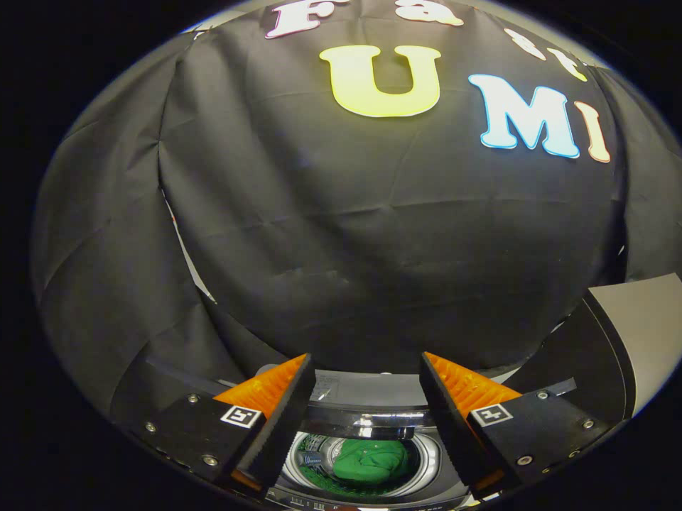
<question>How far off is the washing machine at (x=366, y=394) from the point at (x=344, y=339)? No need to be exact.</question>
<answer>20 inches.</answer>
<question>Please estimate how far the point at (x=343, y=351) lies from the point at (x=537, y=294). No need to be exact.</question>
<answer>32 inches.</answer>
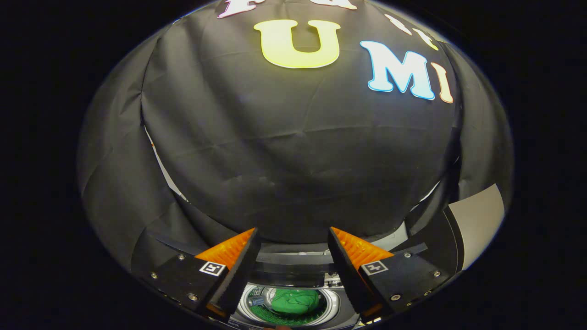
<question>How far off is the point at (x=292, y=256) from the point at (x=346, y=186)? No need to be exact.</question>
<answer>19 inches.</answer>
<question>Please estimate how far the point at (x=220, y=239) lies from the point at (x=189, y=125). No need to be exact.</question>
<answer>26 inches.</answer>
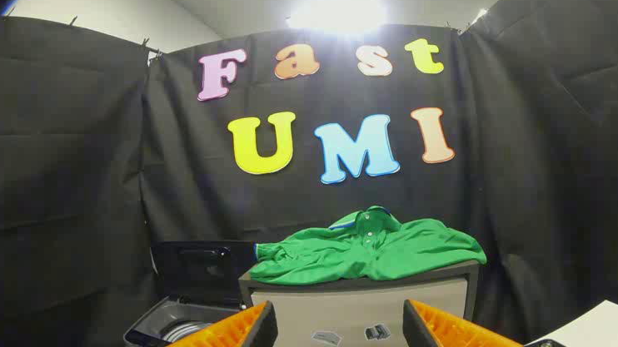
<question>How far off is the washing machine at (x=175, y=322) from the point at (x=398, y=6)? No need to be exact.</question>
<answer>136 inches.</answer>
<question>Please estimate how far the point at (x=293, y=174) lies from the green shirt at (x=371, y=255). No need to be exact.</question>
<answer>33 inches.</answer>
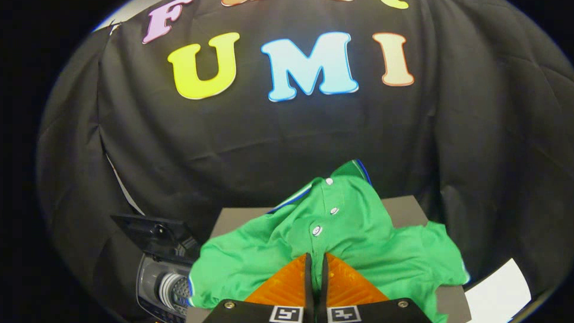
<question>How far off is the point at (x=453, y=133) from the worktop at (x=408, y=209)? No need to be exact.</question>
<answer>25 inches.</answer>
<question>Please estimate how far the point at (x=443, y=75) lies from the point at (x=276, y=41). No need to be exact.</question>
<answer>29 inches.</answer>
